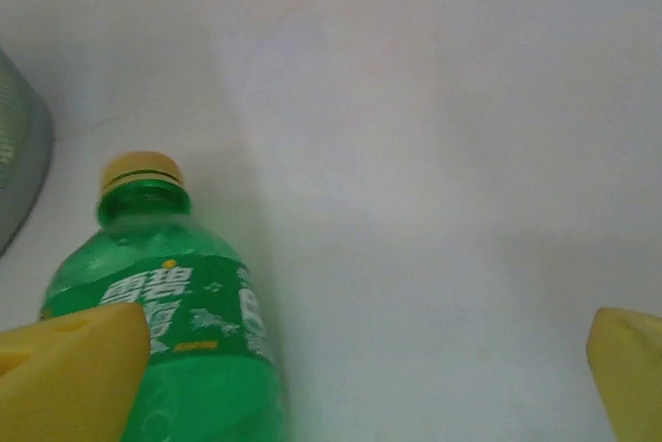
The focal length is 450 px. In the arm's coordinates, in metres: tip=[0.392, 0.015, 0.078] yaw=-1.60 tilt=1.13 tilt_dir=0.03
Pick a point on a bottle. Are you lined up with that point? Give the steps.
Bottle: at (209, 390)
Spot straight below the gripper: (392, 392)
Gap right in the image ≈ -0.045 m
Gap up in the image ≈ -0.006 m
Image right, in the arm's axes = (cos(yaw), sin(yaw)) = (cos(-1.60), sin(-1.60)) = (-0.029, -1.000)
Image up, in the arm's axes = (-sin(yaw), cos(yaw)) = (1.000, -0.029)
Move = gap right × image right + gap up × image up = -0.045 × (-0.029, -1.000) + (-0.006) × (1.000, -0.029) = (-0.005, 0.045) m
Goal = tip + move = (0.392, 0.015) + (-0.005, 0.045) = (0.387, 0.060) m
Distance to move = √((-0.005)² + 0.045²) = 0.045 m
Lined up (within 0.02 m)? 0.045 ≥ 0.02, so no
